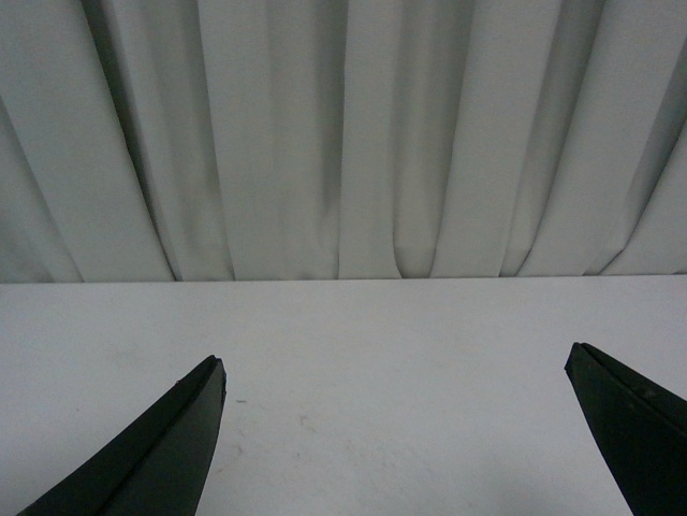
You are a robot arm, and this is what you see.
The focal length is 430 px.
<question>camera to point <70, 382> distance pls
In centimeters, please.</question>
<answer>45.5 cm.</answer>
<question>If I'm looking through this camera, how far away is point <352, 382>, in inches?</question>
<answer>17.6 in.</answer>
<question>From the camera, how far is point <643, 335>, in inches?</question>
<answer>19.9 in.</answer>
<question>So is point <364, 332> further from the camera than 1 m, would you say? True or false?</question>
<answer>False.</answer>
